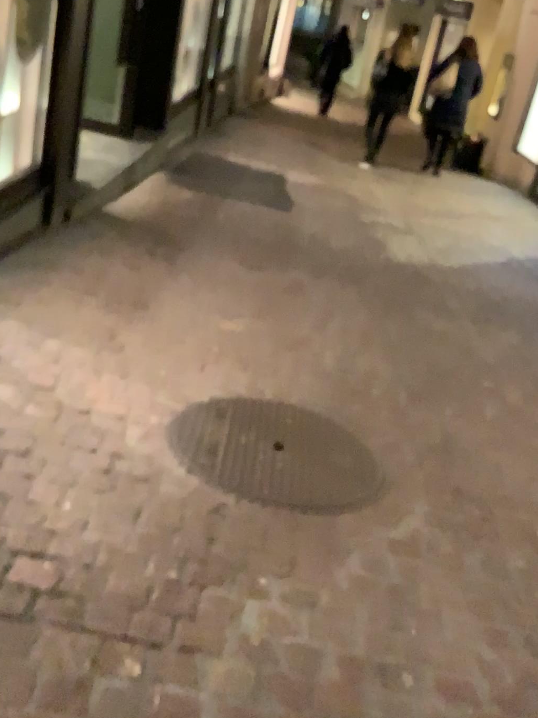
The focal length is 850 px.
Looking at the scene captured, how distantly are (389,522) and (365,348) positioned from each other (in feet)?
4.92

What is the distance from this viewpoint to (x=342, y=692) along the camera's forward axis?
1.75 m

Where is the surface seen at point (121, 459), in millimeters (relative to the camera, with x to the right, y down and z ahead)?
(-417, 282, 2446)

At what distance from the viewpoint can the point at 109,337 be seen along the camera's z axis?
329cm

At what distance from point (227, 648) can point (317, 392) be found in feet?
5.11

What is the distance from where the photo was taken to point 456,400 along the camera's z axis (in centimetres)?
348

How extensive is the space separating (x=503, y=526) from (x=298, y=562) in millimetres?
741

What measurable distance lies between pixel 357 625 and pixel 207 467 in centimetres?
74

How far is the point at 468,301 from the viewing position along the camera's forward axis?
4.92m

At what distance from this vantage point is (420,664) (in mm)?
1877

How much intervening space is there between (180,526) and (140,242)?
8.83 ft

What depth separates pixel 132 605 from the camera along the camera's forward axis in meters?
1.87

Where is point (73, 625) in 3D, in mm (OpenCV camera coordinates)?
(-394, 536, 1773)

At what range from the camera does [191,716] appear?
1.61 meters

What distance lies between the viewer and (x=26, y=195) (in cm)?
412

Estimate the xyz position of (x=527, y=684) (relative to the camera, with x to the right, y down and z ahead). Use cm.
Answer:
(57, 71, 189)

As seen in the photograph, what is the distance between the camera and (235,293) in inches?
165
